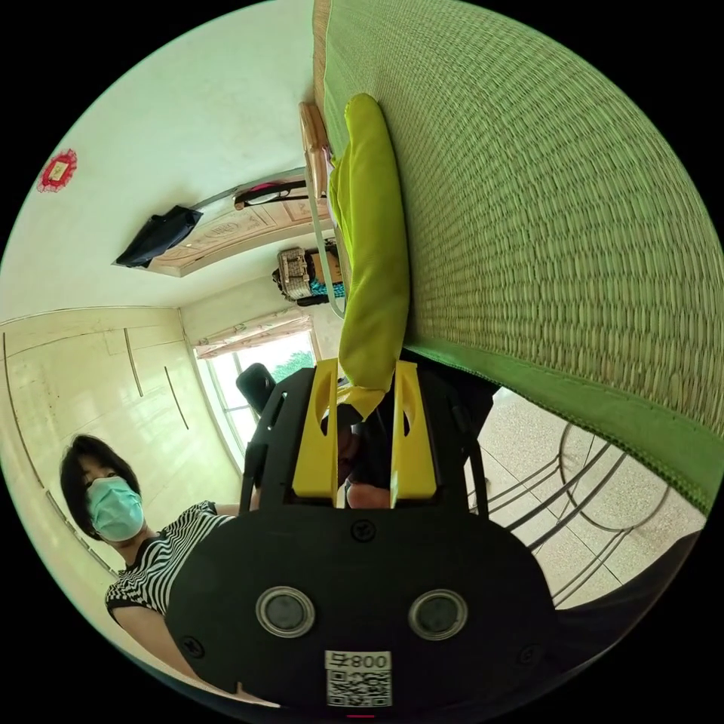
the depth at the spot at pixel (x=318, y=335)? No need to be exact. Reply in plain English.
I'd estimate 12 ft.
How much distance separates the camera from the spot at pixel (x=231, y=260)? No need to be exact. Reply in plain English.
The depth is 7 ft.
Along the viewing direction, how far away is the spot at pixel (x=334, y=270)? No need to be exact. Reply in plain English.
9 ft, roughly.
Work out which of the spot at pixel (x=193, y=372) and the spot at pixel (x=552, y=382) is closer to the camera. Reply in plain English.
It's the spot at pixel (x=552, y=382).
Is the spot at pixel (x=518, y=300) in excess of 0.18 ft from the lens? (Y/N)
Y
